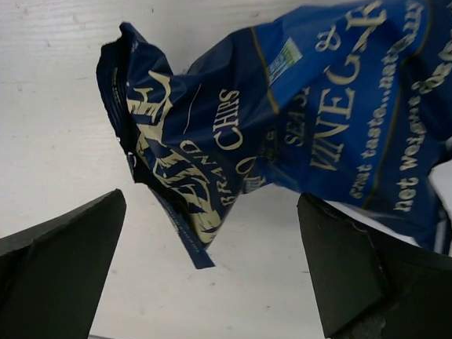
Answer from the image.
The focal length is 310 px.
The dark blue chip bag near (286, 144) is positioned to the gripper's right.
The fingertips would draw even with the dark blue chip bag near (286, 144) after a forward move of 12 millimeters.
